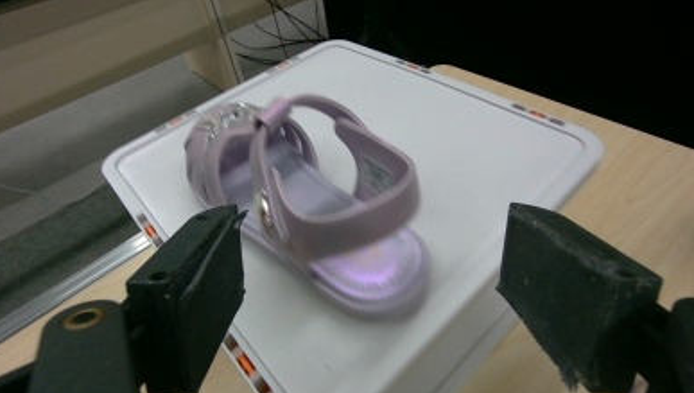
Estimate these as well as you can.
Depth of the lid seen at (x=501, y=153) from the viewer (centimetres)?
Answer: 24.1
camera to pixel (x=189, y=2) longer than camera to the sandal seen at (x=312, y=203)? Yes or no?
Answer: Yes
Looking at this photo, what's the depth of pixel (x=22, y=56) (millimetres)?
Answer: 1239
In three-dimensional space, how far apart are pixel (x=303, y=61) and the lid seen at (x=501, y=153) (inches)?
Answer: 8.0
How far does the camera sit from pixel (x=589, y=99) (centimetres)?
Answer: 95.6
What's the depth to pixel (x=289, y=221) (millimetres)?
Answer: 171
